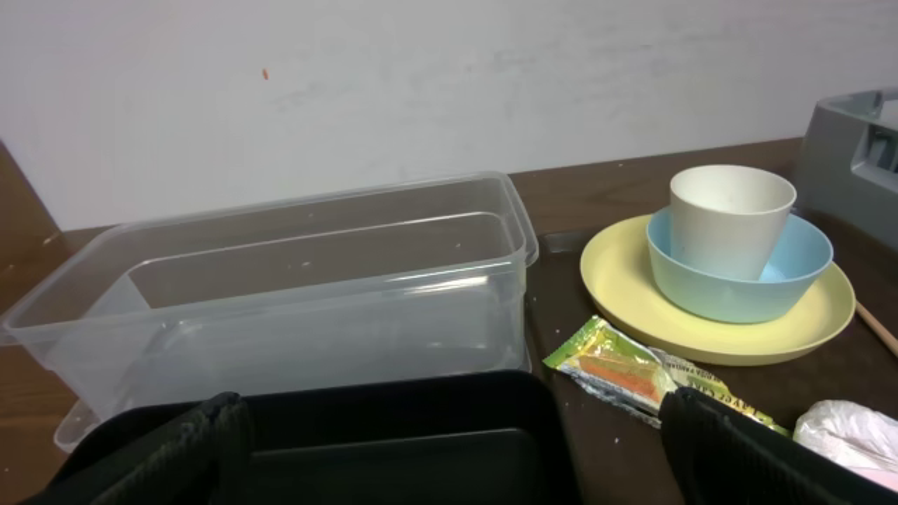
Would choosing the white tissue at pixel (849, 429) be an error if the request was for whichever of the white tissue at pixel (849, 429) and the yellow-green wrapper at pixel (626, 368) is further left in the image?
Answer:
yes
Sweeping your eyes left to right across the picture, which one do you see second, the white tissue at pixel (849, 429) or the yellow-green wrapper at pixel (626, 368)?
Answer:
the white tissue
